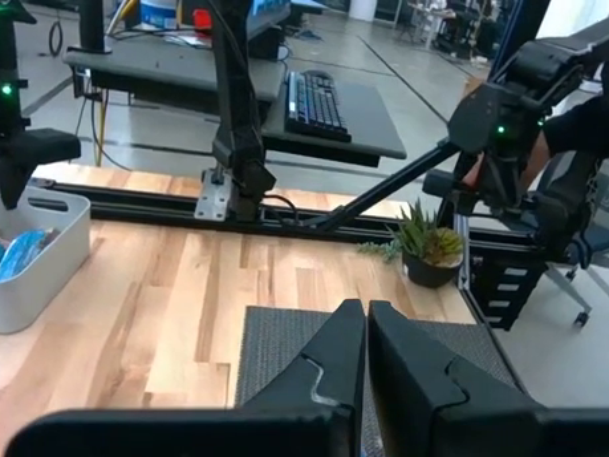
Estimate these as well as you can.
Q1. To get to the small potted plant, must the white bin at pixel [1, 310] move right or left in the picture?
A1. Right.

Q2. Looking at the frame, which way is the keyboard at pixel [315, 118] from the small potted plant, up or down?
A2. Up.

Q3. which way does the keyboard at pixel [315, 118] need to move to get to the small potted plant? left or right?
A3. Right.

Q4. Would the robot find the small potted plant narrow enough for its fingers, which open to 200 mm?
A4. Yes.

